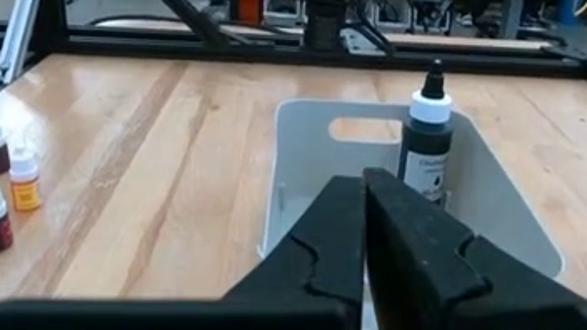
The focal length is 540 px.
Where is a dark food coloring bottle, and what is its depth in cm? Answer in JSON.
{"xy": [427, 125], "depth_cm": 36.9}
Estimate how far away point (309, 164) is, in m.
0.406
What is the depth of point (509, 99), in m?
0.648
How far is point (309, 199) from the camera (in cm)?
41.5
